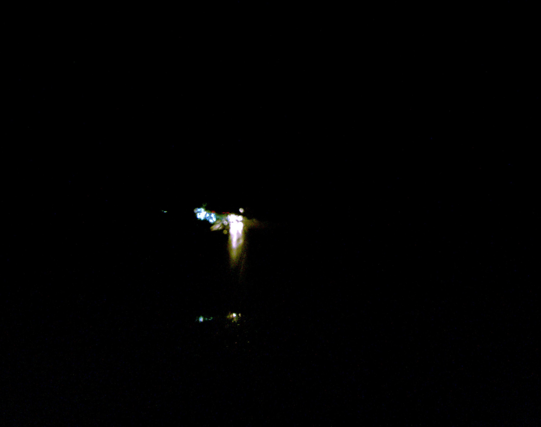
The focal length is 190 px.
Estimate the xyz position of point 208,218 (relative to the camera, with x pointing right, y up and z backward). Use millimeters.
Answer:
(-15651, -696, -47038)

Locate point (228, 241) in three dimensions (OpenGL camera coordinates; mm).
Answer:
(-2846, -1696, -12637)

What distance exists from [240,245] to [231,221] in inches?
980

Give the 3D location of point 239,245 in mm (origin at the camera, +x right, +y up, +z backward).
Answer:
(-1731, -1645, -10287)

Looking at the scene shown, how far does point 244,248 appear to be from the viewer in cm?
964

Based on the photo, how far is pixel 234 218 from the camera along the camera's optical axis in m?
33.4

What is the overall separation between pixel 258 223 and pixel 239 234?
13.5 m

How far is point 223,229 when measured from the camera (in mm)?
21215

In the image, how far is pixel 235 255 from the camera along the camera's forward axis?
8.06m

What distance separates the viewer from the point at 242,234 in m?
15.9

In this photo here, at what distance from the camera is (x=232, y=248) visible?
9.74 meters

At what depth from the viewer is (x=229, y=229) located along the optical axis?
21.7m

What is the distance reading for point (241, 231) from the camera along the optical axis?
18.7 metres

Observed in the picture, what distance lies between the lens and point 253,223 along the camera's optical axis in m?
30.3
